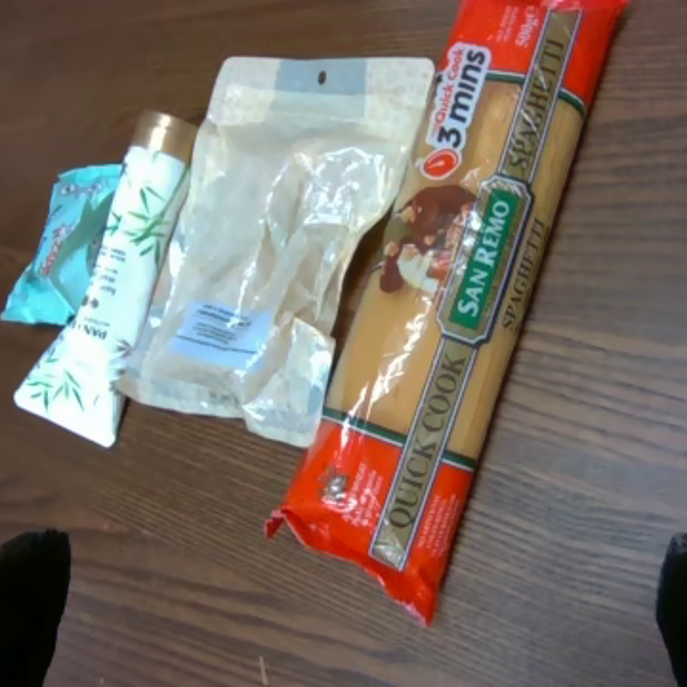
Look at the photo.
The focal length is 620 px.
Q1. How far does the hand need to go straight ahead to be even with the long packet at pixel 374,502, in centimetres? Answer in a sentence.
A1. The fingertips would draw level with the long packet at pixel 374,502 after a forward move of 14.4 centimetres.

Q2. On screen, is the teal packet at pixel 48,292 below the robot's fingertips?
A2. No.

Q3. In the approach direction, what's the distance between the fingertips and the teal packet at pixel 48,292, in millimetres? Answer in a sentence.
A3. In the gripper's forward direction, the gap from the tips to the teal packet at pixel 48,292 measures 318 millimetres.

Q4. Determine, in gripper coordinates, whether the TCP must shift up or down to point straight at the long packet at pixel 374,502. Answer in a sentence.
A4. For pointing at the long packet at pixel 374,502, the required vertical shift in the gripper frame is down.

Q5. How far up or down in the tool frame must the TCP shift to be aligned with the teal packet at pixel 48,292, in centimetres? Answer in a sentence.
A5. The TCP, moving up or down in the gripper frame to center on the teal packet at pixel 48,292, needs to go 7.2 centimetres down.

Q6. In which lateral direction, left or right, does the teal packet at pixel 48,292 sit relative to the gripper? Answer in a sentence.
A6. Aligning the TCP with the teal packet at pixel 48,292 requires a shift to the left.

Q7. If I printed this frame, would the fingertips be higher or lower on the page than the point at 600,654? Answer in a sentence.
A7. In the frame, the fingertips appear higher than the point at 600,654.

